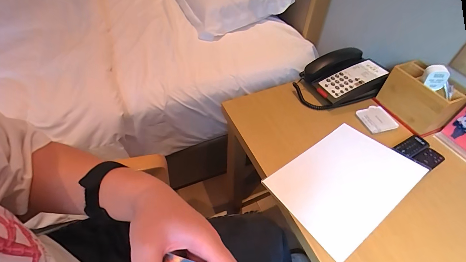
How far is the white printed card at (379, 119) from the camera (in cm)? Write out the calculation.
Opposite edges: (355, 112), (398, 126)
Physical size across the line of sight ≈ 12.6 cm
Size in the image = √((398 - 355)² + (126 - 112)²) = 45 px
Focal length ≈ 240 px
Depth = focal length · physical size / size in the image = 240 · 12.6 / 45 = 67.2 cm
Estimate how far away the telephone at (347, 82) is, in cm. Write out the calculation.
Opposite edges: (298, 98), (388, 70)
Physical size across the line of sight ≈ 28.7 cm
Size in the image = √((388 - 298)² + (98 - 70)²) = 94 px
Depth = focal length · physical size / size in the image = 240 · 28.7 / 94 = 73.3 cm
